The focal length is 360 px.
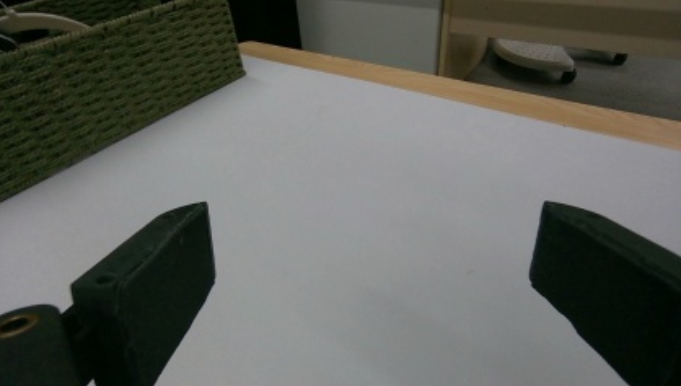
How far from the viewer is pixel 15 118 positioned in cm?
33.9

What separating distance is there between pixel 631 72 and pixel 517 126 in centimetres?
180.4

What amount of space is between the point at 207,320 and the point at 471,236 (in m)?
0.195

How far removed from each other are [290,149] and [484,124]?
206 mm

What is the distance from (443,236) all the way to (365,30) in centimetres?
152.8

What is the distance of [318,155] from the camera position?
0.361 m

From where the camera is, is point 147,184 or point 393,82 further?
point 393,82

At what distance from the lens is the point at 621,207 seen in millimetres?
270

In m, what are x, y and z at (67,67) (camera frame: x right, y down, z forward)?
(-0.278, -0.128, 0.357)

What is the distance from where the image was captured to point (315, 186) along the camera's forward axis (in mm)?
325

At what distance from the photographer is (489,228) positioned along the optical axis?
0.269 meters

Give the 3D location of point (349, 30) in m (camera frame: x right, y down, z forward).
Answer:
(0.042, -0.755, 1.639)

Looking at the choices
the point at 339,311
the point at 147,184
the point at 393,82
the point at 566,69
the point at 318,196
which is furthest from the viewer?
the point at 566,69

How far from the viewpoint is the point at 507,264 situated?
24.4 centimetres

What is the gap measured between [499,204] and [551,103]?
0.734 feet

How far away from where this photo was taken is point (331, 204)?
1.004 ft

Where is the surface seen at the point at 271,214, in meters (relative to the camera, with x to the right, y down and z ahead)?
(-0.059, 0.018, 0.304)

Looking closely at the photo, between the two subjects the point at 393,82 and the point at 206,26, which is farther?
the point at 393,82

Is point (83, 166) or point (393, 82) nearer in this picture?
point (83, 166)

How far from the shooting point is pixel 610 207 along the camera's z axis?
27.2 cm

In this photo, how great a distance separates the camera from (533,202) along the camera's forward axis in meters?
0.284

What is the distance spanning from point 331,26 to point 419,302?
1697 mm

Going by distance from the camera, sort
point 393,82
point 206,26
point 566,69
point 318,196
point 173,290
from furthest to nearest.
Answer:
point 566,69 > point 393,82 > point 206,26 > point 318,196 > point 173,290
